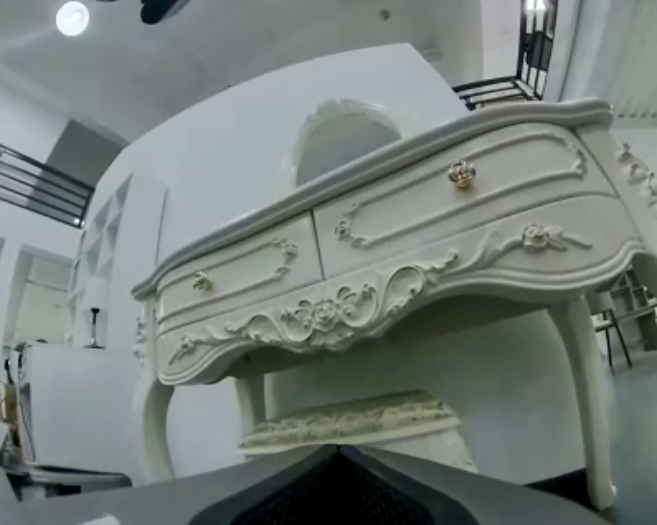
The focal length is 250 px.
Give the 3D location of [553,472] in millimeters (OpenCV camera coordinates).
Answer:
(563, 484, 330)

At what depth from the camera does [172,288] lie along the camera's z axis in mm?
422

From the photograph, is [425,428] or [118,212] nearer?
[425,428]

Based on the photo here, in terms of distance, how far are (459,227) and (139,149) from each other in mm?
2980

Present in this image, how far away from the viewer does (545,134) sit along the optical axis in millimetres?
238

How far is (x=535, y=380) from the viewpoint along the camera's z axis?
0.446m

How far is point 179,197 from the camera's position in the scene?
4.675 ft

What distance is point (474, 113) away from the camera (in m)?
0.277

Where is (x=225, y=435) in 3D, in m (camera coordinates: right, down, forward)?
(-0.397, 0.618, 0.742)

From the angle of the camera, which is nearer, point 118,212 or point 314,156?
point 314,156

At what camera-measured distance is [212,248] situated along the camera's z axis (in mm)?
418

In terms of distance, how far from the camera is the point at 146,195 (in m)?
1.382

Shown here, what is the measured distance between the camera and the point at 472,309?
506 mm

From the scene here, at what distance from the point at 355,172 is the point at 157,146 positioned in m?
2.380

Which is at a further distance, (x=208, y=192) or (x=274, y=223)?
(x=208, y=192)

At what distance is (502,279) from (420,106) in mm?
933

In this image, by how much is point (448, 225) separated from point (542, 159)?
141 mm
